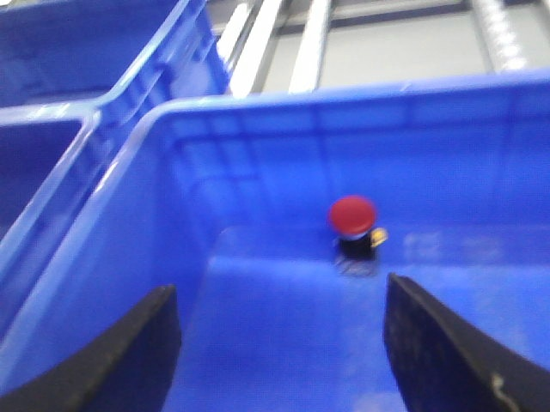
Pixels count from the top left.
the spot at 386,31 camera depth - 858 mm.
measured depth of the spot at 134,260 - 306 mm.
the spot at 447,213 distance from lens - 375 mm.
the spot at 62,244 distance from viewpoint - 258 mm.
